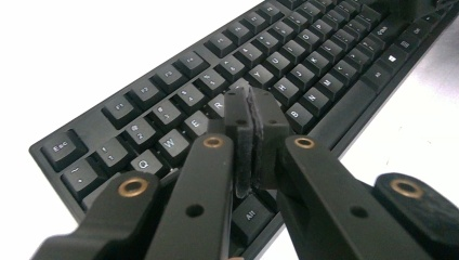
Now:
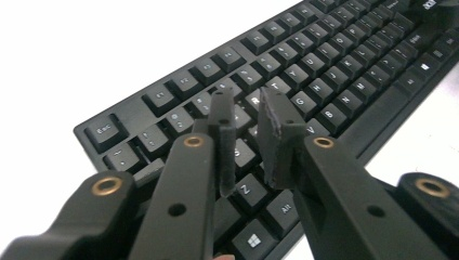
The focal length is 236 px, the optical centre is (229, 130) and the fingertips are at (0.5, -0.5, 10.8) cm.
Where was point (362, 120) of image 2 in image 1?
[329, 117]
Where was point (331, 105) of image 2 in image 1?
[297, 104]
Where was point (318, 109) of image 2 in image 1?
[284, 110]
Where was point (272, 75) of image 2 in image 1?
[236, 77]
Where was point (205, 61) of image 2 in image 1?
[166, 68]
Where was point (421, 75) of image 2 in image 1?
[389, 67]
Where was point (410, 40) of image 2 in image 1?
[378, 32]
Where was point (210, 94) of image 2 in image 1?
[172, 102]
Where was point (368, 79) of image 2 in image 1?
[335, 75]
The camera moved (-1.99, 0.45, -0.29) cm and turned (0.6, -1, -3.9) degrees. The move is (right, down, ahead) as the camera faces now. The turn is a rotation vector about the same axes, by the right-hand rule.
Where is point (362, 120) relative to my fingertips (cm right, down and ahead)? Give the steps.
In image 1: (329, 117)
Lens distortion: small
Without the rotation = (329, 117) rotated by (-0.6, 1, 3.9) degrees = (334, 126)
Shift in x = 334 - 362 = -28 px
Pixels from centre = 334 - 229 = 105 px
Depth = (focal length · move right - pixels from centre · move ahead) / shift = (236 · (-1.99) - 105 · (-0.29)) / (-28) = (-469.64 - (-30.45)) / (-28) = -439.19 / (-28) = 15.7 cm
Right of the camera = (x - centre x) · depth / focal length = (362 - 229) · 15.7 / 236 = 8.8 cm
Down from the camera = (y - centre y) · depth / focal length = (120 - 130) · 15.7 / 236 = -0.7 cm
From the fingertips = (right, down, depth) - fingertips = (8.8, -0.7, 15.7) - (0.5, -0.5, 10.8) = (8.3, -0.2, 4.9) cm
If I closed now, would that point be between the fingertips? no
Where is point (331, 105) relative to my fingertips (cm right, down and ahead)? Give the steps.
In image 1: (297, 104)
Lens distortion: small
Without the rotation = (297, 104) rotated by (-0.6, 1, 3.9) degrees = (303, 111)
Shift in x = 303 - 331 = -28 px
Pixels from centre = 303 - 229 = 74 px
Depth = (focal length · move right - pixels from centre · move ahead) / shift = (236 · (-1.99) - 74 · (-0.29)) / (-28) = (-469.64 - (-21.46)) / (-28) = -448.18 / (-28) = 16.0 cm
Right of the camera = (x - centre x) · depth / focal length = (331 - 229) · 16.0 / 236 = 6.9 cm
Down from the camera = (y - centre y) · depth / focal length = (105 - 130) · 16.0 / 236 = -1.7 cm
From the fingertips = (right, down, depth) - fingertips = (6.9, -1.7, 16.0) - (0.5, -0.5, 10.8) = (6.4, -1.2, 5.2) cm
If I closed now, would that point be between the fingertips? no
